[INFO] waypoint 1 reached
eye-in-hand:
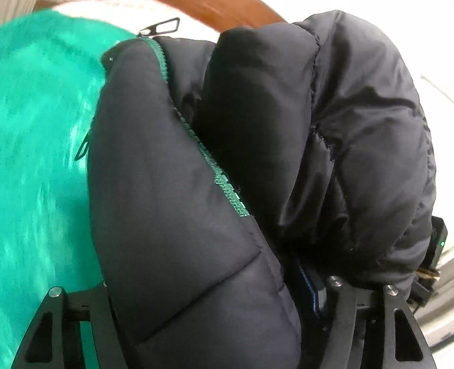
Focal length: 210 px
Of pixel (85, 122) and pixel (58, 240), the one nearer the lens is pixel (58, 240).
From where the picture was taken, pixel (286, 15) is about 48.2 inches away.
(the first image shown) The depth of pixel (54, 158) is 8.7 inches.
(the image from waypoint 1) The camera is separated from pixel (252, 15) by 47.1 inches.
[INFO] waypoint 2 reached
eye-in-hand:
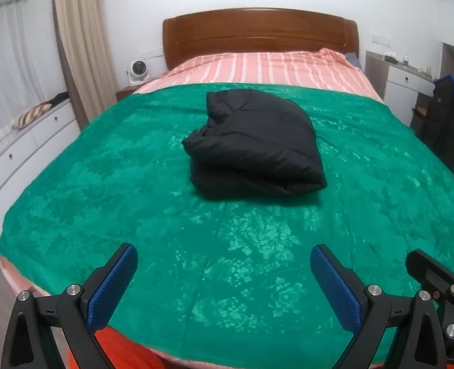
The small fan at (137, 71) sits 74.4 inches from the camera.
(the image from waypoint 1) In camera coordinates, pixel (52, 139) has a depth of 9.0 inches.
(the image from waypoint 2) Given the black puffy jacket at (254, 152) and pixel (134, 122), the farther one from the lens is pixel (134, 122).
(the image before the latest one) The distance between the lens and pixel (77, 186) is 9.2 inches.
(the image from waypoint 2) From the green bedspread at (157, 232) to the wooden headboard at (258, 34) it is 72.2 inches.
